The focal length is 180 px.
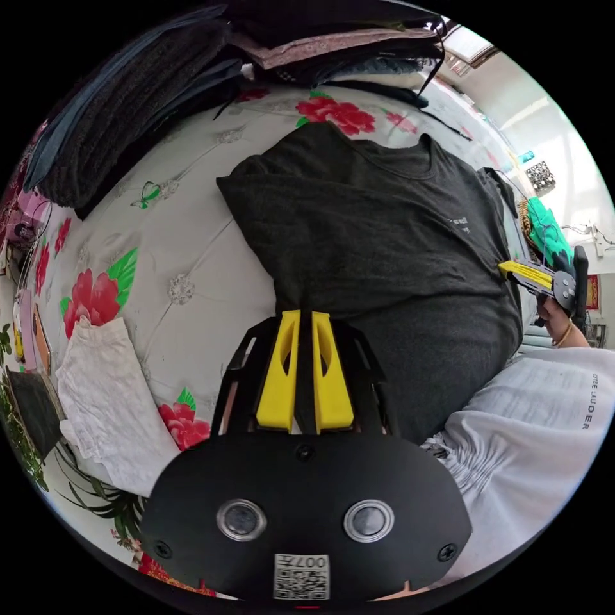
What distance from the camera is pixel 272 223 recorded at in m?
0.181

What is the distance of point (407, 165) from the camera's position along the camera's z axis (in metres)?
0.226

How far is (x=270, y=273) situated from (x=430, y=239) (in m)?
0.236

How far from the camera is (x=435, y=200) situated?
0.765 ft

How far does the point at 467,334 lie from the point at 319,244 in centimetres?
29.0

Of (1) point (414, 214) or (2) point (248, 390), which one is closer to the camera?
(2) point (248, 390)

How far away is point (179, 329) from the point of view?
0.180 meters

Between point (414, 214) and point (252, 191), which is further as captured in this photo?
point (414, 214)

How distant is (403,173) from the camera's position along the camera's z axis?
0.223m

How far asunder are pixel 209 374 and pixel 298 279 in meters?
0.150

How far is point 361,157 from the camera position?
208 millimetres

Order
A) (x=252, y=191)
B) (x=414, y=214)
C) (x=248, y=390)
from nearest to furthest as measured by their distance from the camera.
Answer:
(x=248, y=390) < (x=252, y=191) < (x=414, y=214)

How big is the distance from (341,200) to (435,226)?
0.163 m

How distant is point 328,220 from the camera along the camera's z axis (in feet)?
0.645

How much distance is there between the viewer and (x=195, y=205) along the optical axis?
0.594 feet

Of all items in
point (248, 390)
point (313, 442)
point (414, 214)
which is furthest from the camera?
point (414, 214)

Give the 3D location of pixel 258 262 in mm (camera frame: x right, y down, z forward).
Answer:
(-58, -56, 195)

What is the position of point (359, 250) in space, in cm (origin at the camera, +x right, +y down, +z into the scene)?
(6.0, -7.3, 20.2)

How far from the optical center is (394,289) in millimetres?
203

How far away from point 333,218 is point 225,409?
21.3 cm

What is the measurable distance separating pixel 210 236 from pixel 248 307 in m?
0.100

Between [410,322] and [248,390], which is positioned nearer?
[248,390]

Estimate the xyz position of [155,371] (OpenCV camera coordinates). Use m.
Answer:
(-0.195, 0.075, 0.172)
